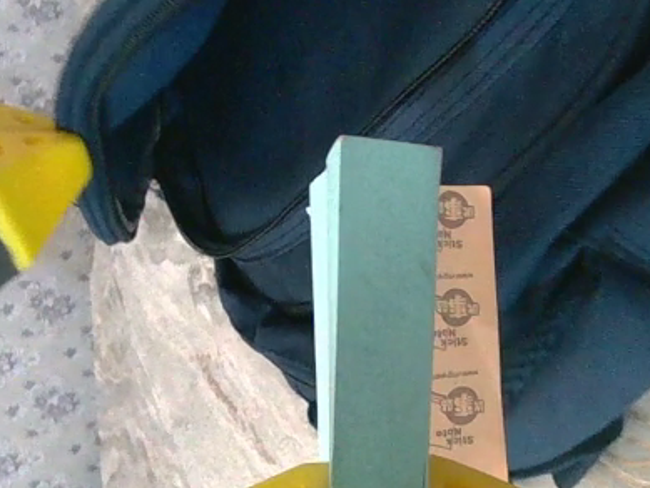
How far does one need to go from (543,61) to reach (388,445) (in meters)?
0.134

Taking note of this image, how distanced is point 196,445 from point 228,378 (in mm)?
90

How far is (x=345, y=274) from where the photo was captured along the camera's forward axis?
0.226 ft

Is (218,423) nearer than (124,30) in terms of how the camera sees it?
No

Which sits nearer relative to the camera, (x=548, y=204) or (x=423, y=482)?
(x=423, y=482)

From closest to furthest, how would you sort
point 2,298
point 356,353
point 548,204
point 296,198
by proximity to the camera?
1. point 356,353
2. point 548,204
3. point 296,198
4. point 2,298

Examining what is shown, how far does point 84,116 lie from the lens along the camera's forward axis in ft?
0.651

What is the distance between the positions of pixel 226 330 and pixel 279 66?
0.725ft

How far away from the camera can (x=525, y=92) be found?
0.177 metres

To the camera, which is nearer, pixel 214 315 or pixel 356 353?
pixel 356 353

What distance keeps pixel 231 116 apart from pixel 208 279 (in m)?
0.191

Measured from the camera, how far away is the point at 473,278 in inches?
5.10

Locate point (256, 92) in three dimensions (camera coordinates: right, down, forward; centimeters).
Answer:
(-2.9, -6.6, 28.6)

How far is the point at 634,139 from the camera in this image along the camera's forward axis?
0.154m

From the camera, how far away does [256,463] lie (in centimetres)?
41.6

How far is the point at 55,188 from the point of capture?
193 mm

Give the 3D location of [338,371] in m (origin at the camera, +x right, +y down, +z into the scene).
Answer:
(0.001, 0.014, 0.070)

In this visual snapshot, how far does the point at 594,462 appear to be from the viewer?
20.0 cm

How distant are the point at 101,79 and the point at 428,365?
6.08 inches

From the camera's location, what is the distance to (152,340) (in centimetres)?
58.0

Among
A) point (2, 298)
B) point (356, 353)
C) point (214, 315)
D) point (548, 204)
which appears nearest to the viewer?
point (356, 353)

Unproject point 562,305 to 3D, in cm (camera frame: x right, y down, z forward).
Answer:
(6.5, 1.7, 17.6)
